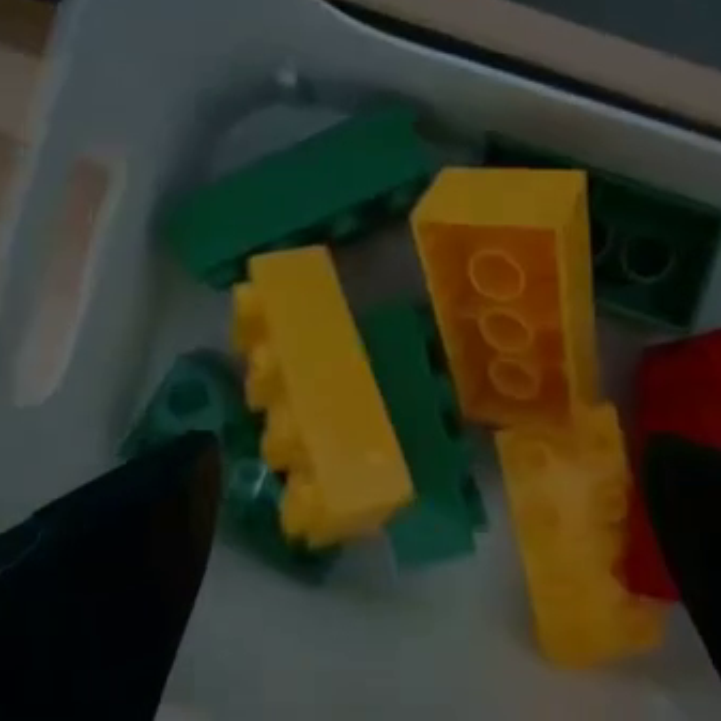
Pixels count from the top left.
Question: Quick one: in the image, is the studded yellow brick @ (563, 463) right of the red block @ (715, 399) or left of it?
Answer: Left

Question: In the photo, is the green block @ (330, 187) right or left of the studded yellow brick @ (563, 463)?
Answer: Left

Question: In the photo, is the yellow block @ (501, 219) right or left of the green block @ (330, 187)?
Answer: Right

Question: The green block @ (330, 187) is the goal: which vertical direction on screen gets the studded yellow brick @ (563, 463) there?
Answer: Up

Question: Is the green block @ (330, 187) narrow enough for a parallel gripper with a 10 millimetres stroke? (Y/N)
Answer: N

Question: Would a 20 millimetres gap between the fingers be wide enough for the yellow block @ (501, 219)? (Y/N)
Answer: N

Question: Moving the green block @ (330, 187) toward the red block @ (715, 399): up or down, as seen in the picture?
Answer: Down

